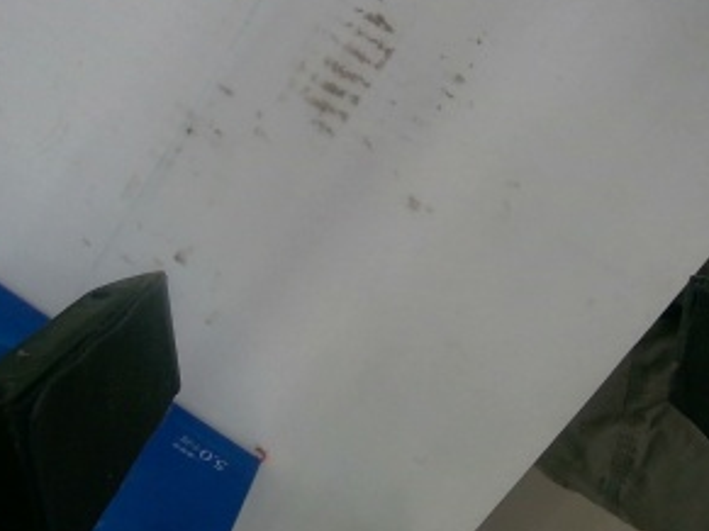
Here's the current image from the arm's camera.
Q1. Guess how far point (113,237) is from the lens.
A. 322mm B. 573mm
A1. A

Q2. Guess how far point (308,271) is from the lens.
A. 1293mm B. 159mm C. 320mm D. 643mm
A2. C

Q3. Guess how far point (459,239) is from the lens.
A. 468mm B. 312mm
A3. B

